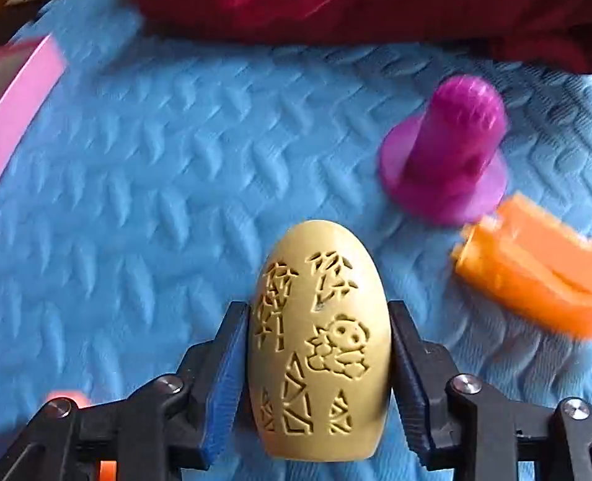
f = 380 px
**How far does the camera sit from the point at [473, 207]? Answer in cm. Number only.**
14.0

**Tell me how far it is between the point at [574, 153] and the point at [357, 319]. Answer in cm. Number only.**
15.1

**From where this photo was taken, how far away is the point at [574, 153]? Answer in cm. Number only.**
15.2

**depth from camera for the point at [343, 425]
Answer in cm. Number only.**
9.0

**By what amount is the point at [142, 8] deeper than the point at [383, 221]? Answer in cm. Number only.**
4.4

**The point at [357, 319] — depth? Answer in cm. Number only.**
9.7

**Check whether the distance from the camera to the point at [522, 315] exceeds 20 cm. True or false?**
false

**What is the distance between the point at [522, 315] and the point at [473, 207], measured point to point? Answer in cm. Number only.**
4.7

